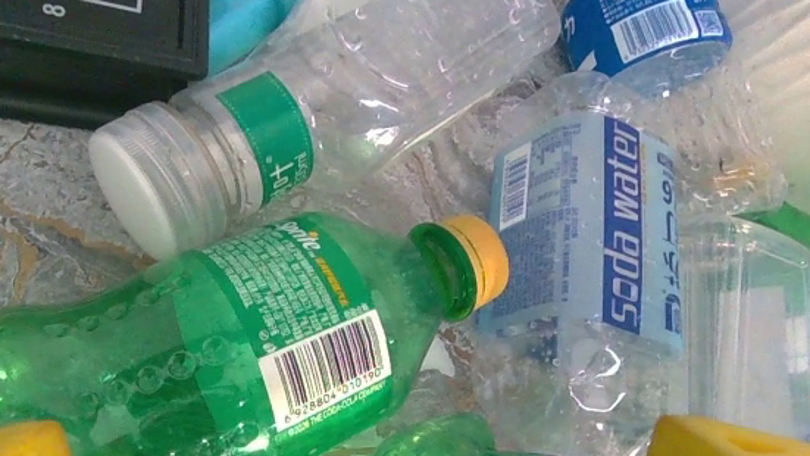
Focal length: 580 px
**Question:** If a sensor reports each object's distance from the lens in meters, which reading would be higher, the green bottle located at (200, 380) or the yellow cap located at (481, 241)?
[A] the yellow cap
[B] the green bottle
**Answer:** [A] the yellow cap

**Question:** Which way should I slide the crop box to centre the green bottle located at (200, 380), right or left?
[A] left
[B] right
**Answer:** [A] left

**Question:** If we want the yellow cap located at (481, 241) and the green bottle located at (200, 380) less likely to touch, which way should the green bottle located at (200, 380) be nudged sideways in the picture, left or right?
[A] left
[B] right
**Answer:** [A] left

